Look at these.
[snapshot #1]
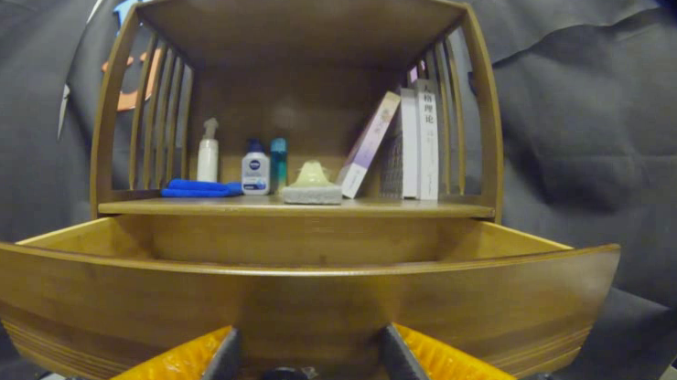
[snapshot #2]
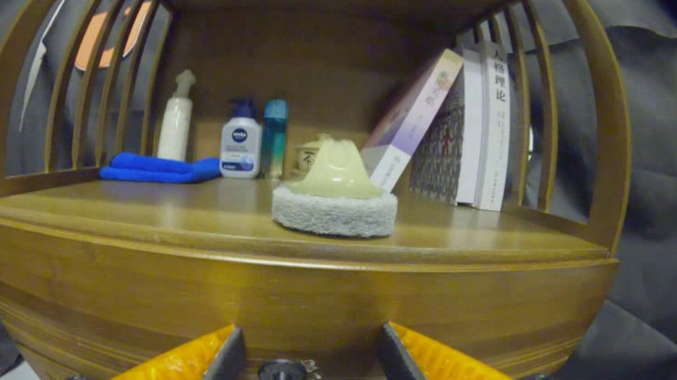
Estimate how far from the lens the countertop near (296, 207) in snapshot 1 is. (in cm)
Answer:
Approximately 32.2 centimetres
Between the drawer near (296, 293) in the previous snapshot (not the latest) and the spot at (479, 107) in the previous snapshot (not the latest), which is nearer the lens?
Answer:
The drawer near (296, 293) in the previous snapshot (not the latest)
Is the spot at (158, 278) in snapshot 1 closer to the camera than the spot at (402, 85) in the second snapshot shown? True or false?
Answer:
True
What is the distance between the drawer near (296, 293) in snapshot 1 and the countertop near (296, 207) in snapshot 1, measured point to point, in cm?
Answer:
Approximately 19.2 centimetres
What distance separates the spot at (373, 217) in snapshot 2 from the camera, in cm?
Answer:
Approximately 14.8 centimetres
